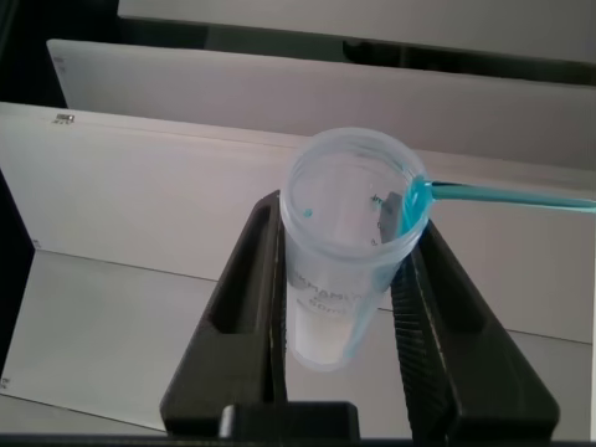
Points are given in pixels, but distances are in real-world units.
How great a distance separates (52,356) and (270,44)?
3.775 ft

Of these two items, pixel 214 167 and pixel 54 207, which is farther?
pixel 54 207

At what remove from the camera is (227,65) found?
0.992 meters

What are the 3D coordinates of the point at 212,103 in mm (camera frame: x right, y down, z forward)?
(-222, -312, 1043)

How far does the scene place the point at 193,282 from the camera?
104.8cm

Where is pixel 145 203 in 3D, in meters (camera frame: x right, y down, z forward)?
(-0.359, -0.049, 0.945)

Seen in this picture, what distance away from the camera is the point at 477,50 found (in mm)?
1291

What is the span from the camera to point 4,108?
0.903 m

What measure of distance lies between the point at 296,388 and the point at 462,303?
0.980 meters

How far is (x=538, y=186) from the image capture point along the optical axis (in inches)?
30.20

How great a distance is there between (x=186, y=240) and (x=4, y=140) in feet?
1.549

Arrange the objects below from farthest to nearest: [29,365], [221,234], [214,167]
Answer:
[29,365], [221,234], [214,167]

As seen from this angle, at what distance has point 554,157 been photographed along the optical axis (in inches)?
38.03

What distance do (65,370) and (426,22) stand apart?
1479mm

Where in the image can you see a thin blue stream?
(551, 204)

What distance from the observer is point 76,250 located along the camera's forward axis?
3.514 feet

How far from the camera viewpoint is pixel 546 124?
937mm

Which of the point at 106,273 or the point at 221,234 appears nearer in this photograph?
the point at 221,234
